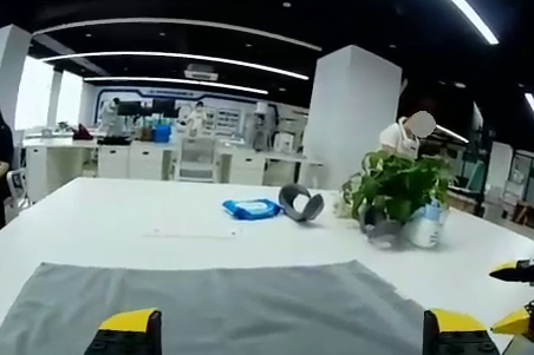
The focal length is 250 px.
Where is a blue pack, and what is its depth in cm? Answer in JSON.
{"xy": [248, 210], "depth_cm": 76.5}
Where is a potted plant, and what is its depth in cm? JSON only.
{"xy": [388, 196], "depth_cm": 77.6}
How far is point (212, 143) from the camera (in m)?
2.742
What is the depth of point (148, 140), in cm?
304.0
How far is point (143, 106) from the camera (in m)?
4.761
